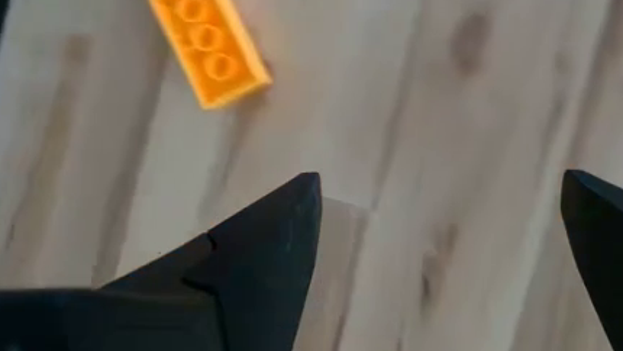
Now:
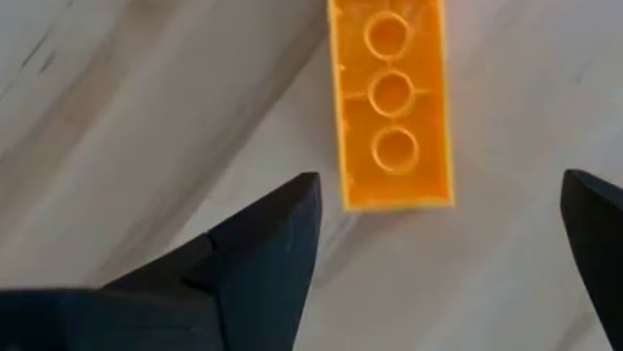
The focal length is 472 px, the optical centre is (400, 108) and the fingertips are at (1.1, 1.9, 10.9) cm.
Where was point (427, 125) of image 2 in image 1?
[233, 47]
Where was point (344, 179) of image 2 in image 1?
[198, 93]
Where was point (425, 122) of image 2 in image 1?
[231, 46]
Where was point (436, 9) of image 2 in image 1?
out of view
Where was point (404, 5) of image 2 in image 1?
out of view
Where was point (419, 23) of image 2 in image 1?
out of view
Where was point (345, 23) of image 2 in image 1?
[167, 11]
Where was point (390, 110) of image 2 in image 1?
[209, 47]
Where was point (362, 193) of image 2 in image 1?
[212, 96]
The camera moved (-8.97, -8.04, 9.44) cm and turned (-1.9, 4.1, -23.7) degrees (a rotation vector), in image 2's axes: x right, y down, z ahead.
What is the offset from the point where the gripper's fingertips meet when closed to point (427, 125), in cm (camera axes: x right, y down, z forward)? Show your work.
Same point in image 1: (233, 47)
Lens distortion: small
With the camera's turn undone = (233, 47) rotated by (1.9, -4.1, 23.7) degrees = (237, -42)
Disparity in x = 237 - 427 = -190 px
Pixels from centre = 237 - 400 = -163 px
Depth = (focal length × move right - pixels from centre × move ahead) / disparity = (472 × (-8.97) - (-163) × 9.44) / (-190) = (-4233.84 - (-1538.72)) / (-190) = -2695.12 / (-190) = 14.2 cm
Right of the camera = (x - centre x) × depth / focal length = (427 - 400) × 14.2 / 472 = 0.8 cm
Down from the camera = (y - centre y) × depth / focal length = (125 - 108) × 14.2 / 472 = 0.5 cm
Offset = (right, down, depth) - fingertips = (0.8, 0.5, 14.2) - (1.1, 1.9, 10.9) = (-0.3, -1.4, 3.3) cm
Would the fingertips close on that exact spot? no
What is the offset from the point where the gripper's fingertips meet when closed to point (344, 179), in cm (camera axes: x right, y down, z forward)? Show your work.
Same point in image 1: (198, 93)
Lens distortion: small
With the camera's turn undone = (198, 93) rotated by (1.9, -4.1, 23.7) degrees = (184, -13)
Disparity in y = -13 - 179 = -192 px
Pixels from centre = -13 - 108 = -121 px
Depth = (focal length × move down - pixels from centre × move ahead) / disparity = (472 × (-8.04) - (-121) × 9.44) / (-192) = (-3794.88 - (-1142.24)) / (-192) = -2652.64 / (-192) = 13.8 cm
Right of the camera = (x - centre x) × depth / focal length = (344 - 400) × 13.8 / 472 = -1.6 cm
Down from the camera = (y - centre y) × depth / focal length = (179 - 108) × 13.8 / 472 = 2.1 cm
Offset = (right, down, depth) - fingertips = (-1.6, 2.1, 13.8) - (1.1, 1.9, 10.9) = (-2.7, 0.2, 2.9) cm
Would the fingertips close on that exact spot? no
